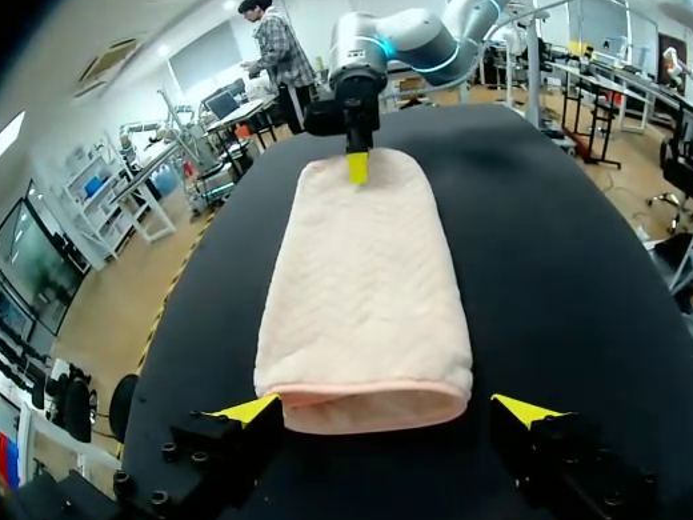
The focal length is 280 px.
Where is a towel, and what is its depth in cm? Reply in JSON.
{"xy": [364, 298], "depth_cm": 22.9}
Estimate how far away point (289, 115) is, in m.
1.811
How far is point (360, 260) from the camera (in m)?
0.257
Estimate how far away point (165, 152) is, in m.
1.948
